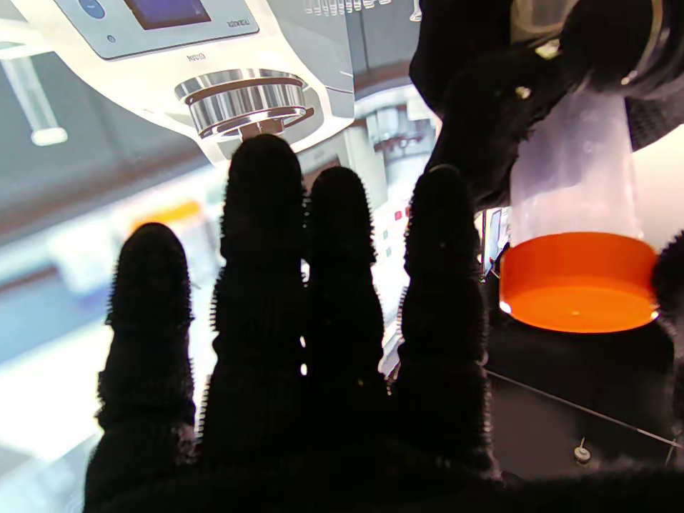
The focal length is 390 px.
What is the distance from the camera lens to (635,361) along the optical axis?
307.1 centimetres

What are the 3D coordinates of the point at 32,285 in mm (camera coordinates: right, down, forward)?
(-394, 37, 478)

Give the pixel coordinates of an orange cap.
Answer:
(579, 281)

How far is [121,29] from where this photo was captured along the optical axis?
0.525 metres

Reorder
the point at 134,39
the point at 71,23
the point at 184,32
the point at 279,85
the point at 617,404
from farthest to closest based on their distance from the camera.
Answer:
1. the point at 617,404
2. the point at 279,85
3. the point at 184,32
4. the point at 134,39
5. the point at 71,23

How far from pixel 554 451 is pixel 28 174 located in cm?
360.3

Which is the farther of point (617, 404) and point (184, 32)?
point (617, 404)

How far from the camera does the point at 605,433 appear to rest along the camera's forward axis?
2963mm

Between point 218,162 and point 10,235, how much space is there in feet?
1.048

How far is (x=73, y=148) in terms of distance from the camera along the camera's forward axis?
49.5 cm

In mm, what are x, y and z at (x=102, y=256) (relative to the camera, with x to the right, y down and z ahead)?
(-339, 0, 538)

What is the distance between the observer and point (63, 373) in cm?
51.7

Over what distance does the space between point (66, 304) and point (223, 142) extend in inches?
13.95

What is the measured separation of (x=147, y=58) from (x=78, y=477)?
61.7 cm

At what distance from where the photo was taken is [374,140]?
3.665 ft

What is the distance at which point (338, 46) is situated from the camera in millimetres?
934

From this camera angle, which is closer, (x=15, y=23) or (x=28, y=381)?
(x=15, y=23)

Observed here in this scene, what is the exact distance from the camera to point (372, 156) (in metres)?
1.122
